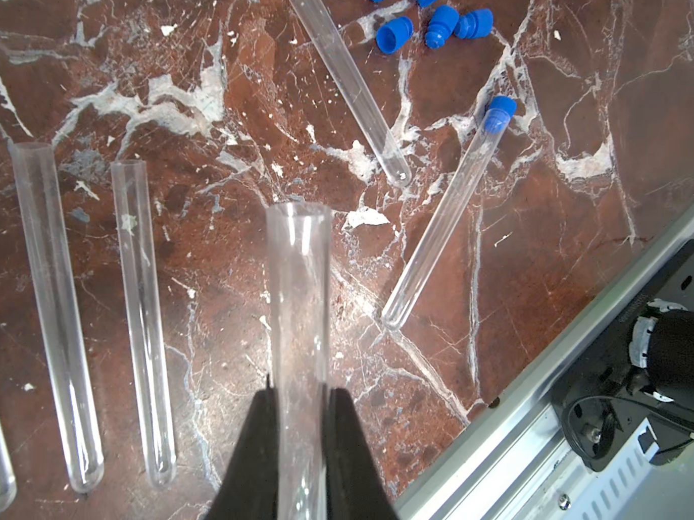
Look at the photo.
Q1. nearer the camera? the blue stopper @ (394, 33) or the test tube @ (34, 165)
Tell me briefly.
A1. The test tube, I think.

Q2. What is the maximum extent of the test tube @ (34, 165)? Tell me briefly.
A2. Around 0.157 metres long.

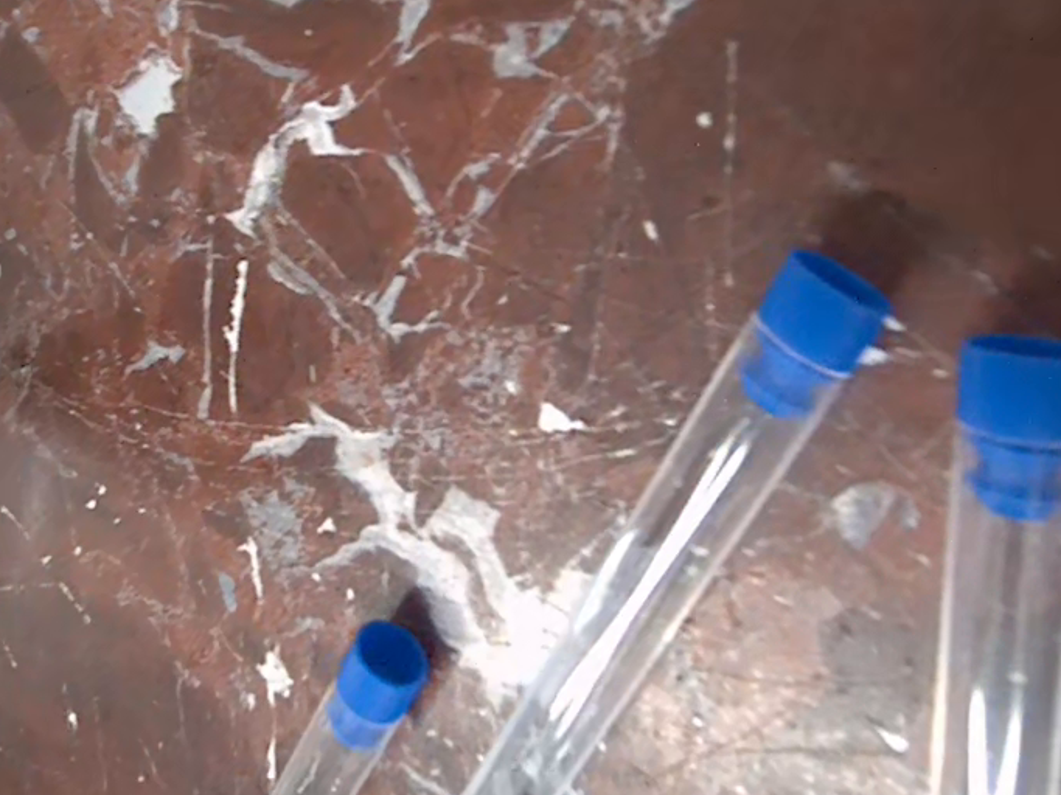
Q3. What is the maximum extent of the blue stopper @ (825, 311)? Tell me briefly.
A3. Around 0.022 metres long.

